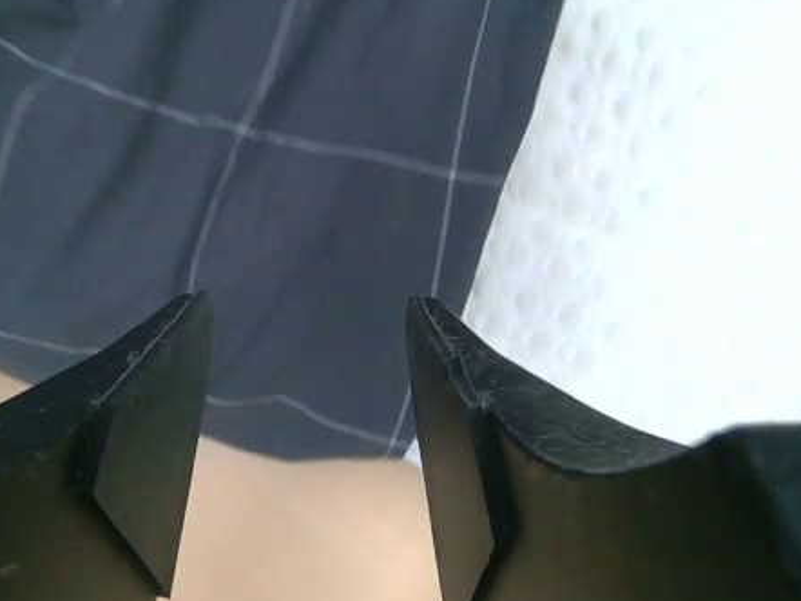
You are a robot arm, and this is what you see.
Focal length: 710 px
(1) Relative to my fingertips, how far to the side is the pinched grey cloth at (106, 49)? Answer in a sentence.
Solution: The side offset from the fingertips to the pinched grey cloth at (106, 49) works out to 68mm to the left.
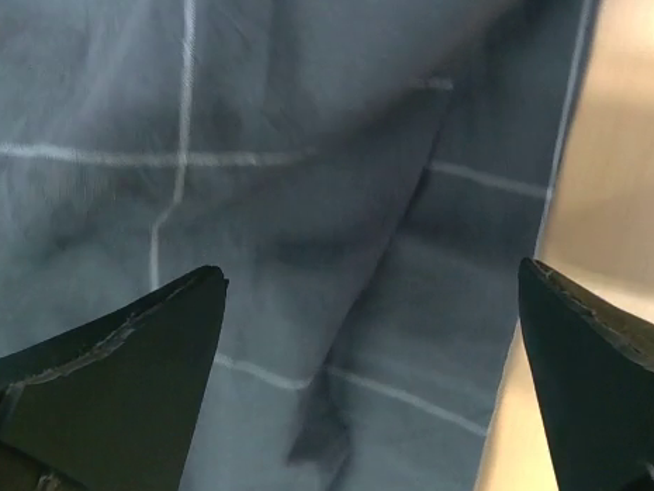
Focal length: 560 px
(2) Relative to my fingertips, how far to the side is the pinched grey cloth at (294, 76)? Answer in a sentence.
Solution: The side offset from the fingertips to the pinched grey cloth at (294, 76) works out to 15mm to the left.
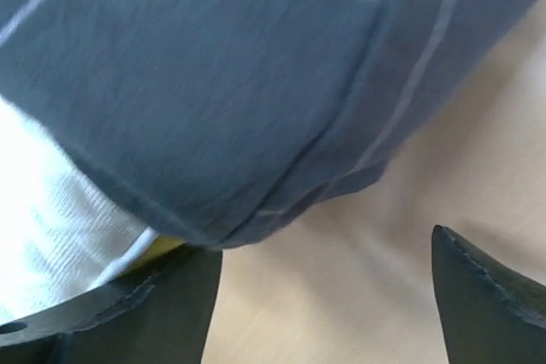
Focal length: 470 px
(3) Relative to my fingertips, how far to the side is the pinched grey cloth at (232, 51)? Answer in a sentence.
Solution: The side offset from the fingertips to the pinched grey cloth at (232, 51) works out to 15mm to the left.
